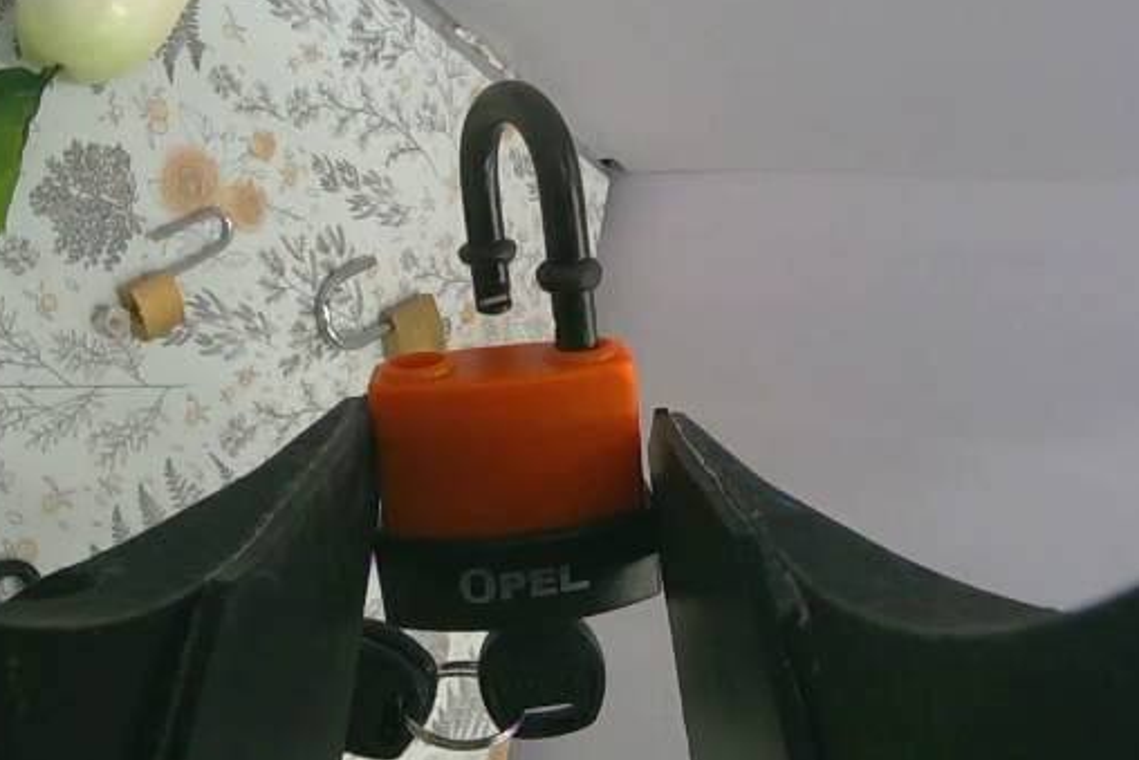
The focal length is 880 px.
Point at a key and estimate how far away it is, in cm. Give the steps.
Position in the image: (539, 671)
Edges: (480, 688), (605, 673)
Apparent size = sqrt((605 - 480)^2 + (688 - 673)^2) = 126 px
Actual size: about 2.2 cm
Distance from the camera = focal length * actual size / apparent size = 880 * 2.2 / 126 = 15.4 cm
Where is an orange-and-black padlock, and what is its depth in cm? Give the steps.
Position in the image: (510, 445)
Edges: (466, 117), (524, 621)
Apparent size = sqrt((524 - 466)^2 + (621 - 117)^2) = 507 px
Actual size: about 8.0 cm
Distance from the camera = focal length * actual size / apparent size = 880 * 8.0 / 507 = 13.9 cm
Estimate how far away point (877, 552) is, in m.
0.09
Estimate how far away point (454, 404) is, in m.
0.13
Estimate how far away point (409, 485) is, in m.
0.13
